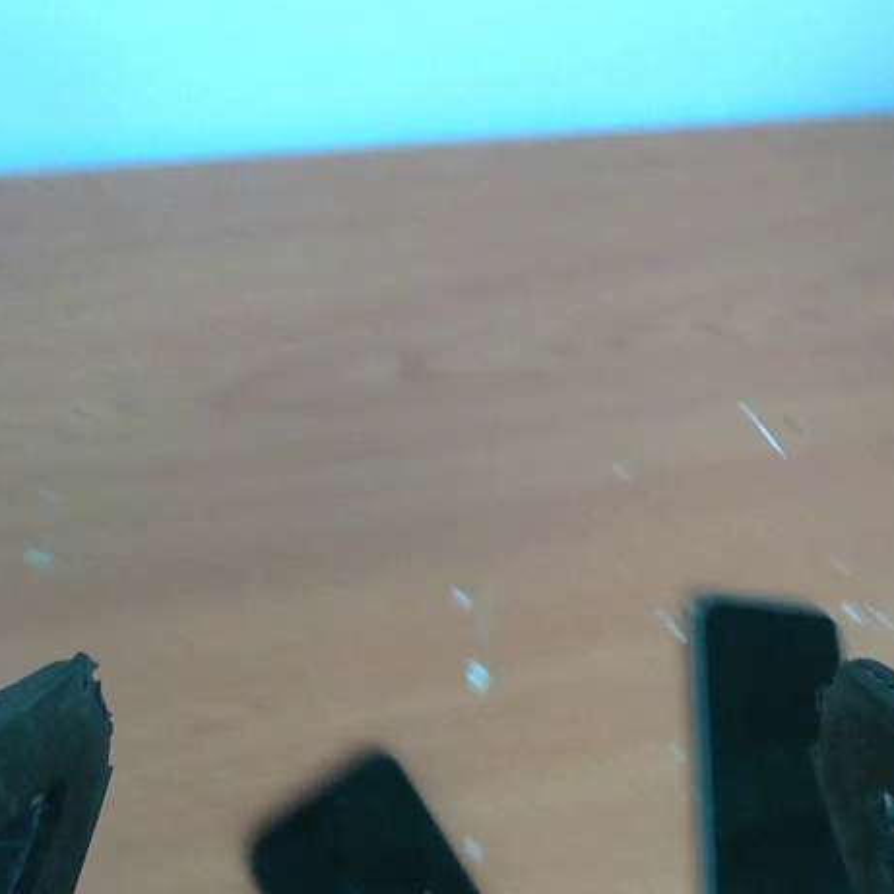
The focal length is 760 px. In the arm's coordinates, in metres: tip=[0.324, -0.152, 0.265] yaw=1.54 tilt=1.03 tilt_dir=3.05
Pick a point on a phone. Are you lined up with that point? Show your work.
Phone: pixel (765, 660)
Where the gripper would land, going straight down: (403, 865)
Gap right in the image ~ 0.166 m
Gap up in the image ~ 0.085 m
Image right, in the arm's axes = (cos(yaw), sin(yaw)) = (cos(1.54), sin(1.54)) = (0.031, 1.000)
Image up, in the arm's axes = (-sin(yaw), cos(yaw)) = (-1.000, 0.031)
Move = gap right * image right + gap up * image up = 0.166 * (0.031, 1.000) + 0.085 * (-1.000, 0.031) = (-0.080, 0.169) m
New position = tip + move = (0.324, -0.152) + (-0.080, 0.169) = (0.244, 0.017) m
Distance to move = sqrt((-0.080)**2 + 0.169**2) = 0.187 m
Lined up (within 0.02 m)? 0.187 >= 0.02, so no
